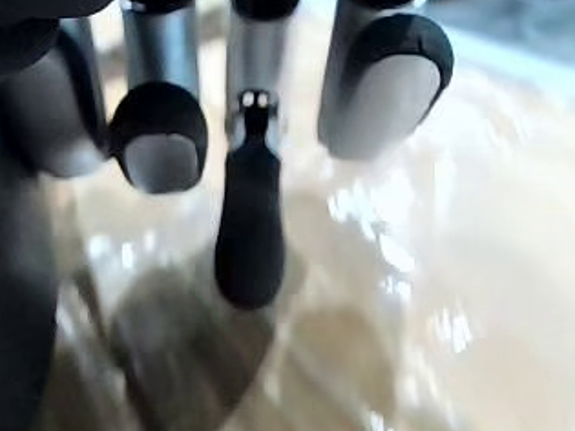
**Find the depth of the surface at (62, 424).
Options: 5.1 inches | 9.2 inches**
5.1 inches

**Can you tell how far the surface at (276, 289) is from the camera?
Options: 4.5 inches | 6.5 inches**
4.5 inches

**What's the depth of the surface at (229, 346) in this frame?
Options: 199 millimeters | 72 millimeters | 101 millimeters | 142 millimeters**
142 millimeters

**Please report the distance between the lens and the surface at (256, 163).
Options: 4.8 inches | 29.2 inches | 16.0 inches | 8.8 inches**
4.8 inches

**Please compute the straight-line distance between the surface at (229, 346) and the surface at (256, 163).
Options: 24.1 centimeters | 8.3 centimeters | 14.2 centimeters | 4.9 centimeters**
4.9 centimeters

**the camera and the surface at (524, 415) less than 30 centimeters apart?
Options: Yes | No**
Yes

